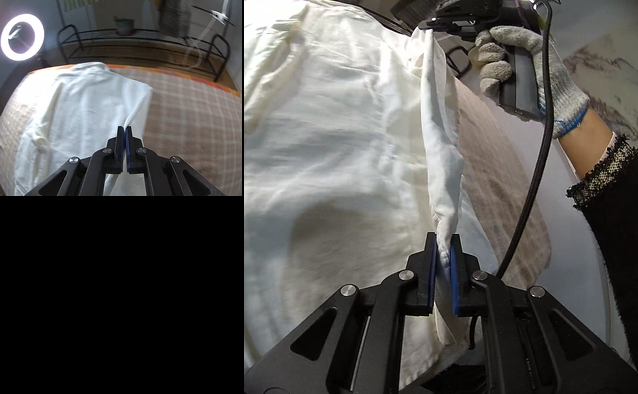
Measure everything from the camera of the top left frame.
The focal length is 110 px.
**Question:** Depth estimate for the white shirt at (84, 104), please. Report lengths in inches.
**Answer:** 9.6 in or so.

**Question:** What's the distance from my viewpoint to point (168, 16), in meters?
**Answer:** 0.408 m, roughly.

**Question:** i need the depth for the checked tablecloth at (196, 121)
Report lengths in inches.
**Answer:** The camera is 7.7 in from the checked tablecloth at (196, 121).

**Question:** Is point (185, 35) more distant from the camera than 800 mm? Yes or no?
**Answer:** No.

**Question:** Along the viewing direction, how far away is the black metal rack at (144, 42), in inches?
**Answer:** It's 41.0 in away.

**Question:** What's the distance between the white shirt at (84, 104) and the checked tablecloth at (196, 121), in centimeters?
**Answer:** About 26.4 cm apart.

